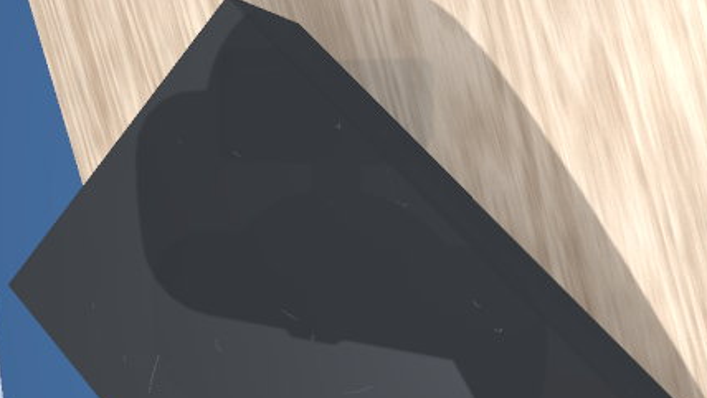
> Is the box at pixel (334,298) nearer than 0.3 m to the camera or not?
yes
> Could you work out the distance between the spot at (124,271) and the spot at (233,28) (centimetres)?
10.1 cm
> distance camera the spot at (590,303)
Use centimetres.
24.6 cm
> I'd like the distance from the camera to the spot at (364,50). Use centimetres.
25.9 cm
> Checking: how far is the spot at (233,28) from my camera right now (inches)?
7.9 in
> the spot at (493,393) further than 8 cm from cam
yes
